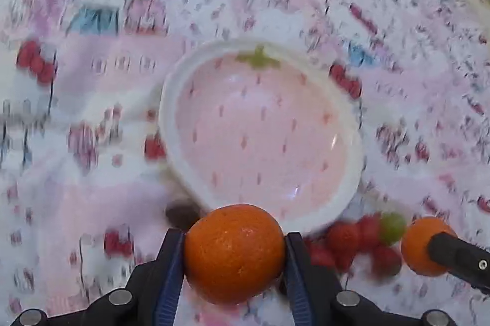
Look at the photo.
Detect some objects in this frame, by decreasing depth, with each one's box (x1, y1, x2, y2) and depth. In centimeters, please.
- pink strawberry plate: [159, 39, 364, 234], 29.7 cm
- green grape: [379, 212, 407, 246], 26.9 cm

